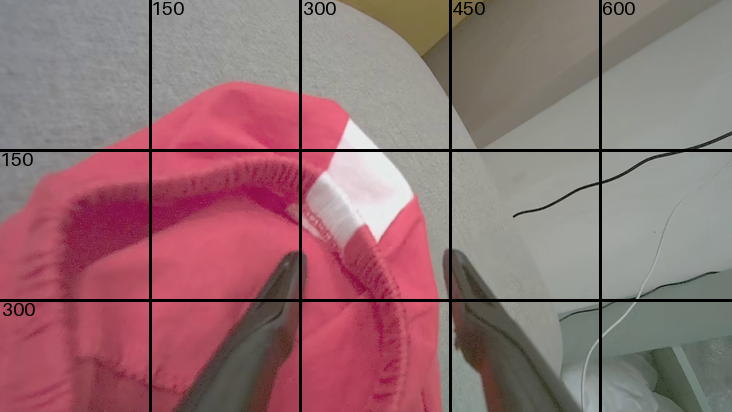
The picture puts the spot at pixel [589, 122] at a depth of 31 inches.
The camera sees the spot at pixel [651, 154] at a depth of 29 inches.
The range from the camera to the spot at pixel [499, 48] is 25 inches.
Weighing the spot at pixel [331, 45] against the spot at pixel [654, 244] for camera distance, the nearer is the spot at pixel [331, 45].
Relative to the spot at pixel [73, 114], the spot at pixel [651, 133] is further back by 23 inches.
